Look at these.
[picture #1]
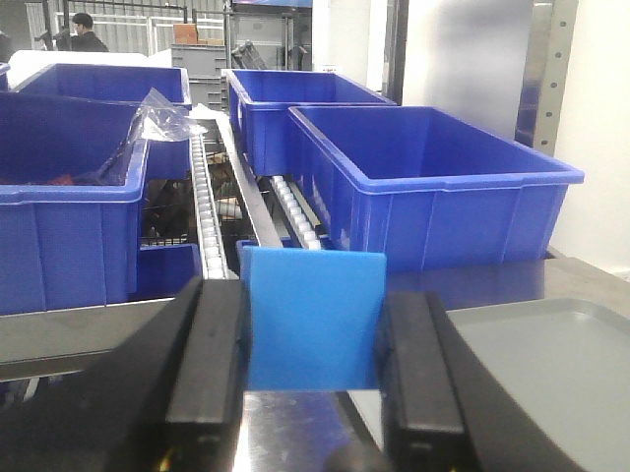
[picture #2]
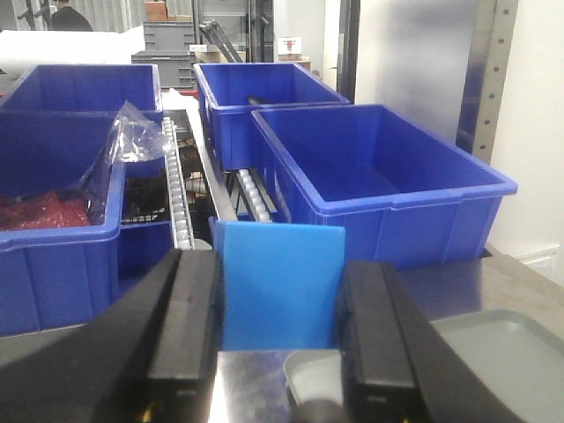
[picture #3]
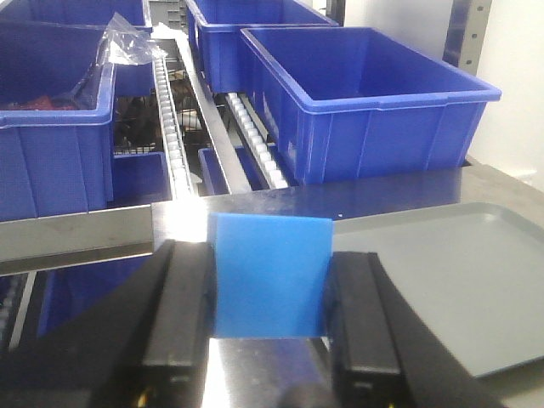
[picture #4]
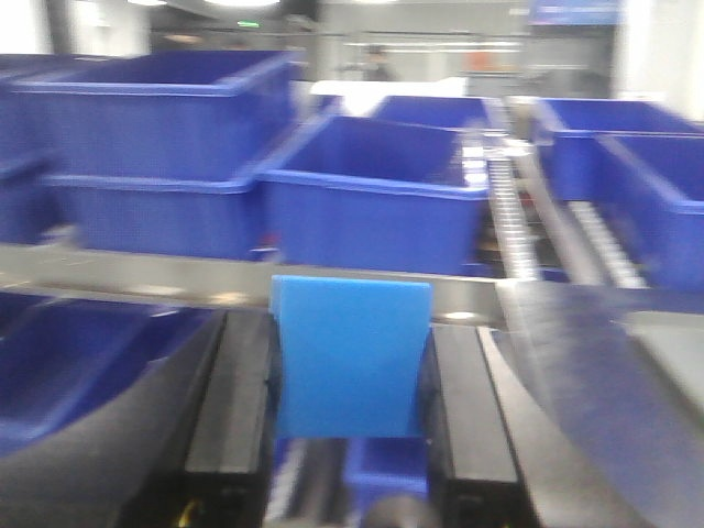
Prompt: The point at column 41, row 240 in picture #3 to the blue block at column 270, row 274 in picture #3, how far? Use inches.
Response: 23.1in

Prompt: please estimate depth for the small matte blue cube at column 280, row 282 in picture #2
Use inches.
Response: 4.5in

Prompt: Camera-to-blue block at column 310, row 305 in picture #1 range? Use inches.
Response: 4.5in

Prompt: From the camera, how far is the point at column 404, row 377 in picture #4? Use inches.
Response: 4.7in

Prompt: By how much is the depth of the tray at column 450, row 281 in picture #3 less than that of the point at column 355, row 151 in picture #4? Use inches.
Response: 35.7in

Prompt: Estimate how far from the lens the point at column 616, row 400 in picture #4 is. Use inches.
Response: 20.9in

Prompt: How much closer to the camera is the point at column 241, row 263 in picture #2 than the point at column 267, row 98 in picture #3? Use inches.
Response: 29.7in

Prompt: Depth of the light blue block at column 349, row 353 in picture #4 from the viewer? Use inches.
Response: 4.6in

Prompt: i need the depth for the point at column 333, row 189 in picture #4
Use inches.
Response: 33.4in

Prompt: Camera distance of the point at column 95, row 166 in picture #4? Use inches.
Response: 34.7in

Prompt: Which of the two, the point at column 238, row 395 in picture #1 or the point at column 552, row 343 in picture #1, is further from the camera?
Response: the point at column 552, row 343 in picture #1

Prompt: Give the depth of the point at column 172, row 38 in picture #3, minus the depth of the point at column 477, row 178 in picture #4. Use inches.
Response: 21.0in

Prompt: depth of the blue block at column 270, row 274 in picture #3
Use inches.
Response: 4.6in

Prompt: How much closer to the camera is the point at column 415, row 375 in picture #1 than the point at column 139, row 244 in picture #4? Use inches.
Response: 28.3in

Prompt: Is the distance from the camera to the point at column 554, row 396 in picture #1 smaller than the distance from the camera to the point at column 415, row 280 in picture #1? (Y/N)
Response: Y

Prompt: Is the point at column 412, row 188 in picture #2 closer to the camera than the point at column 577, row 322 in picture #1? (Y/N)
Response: N

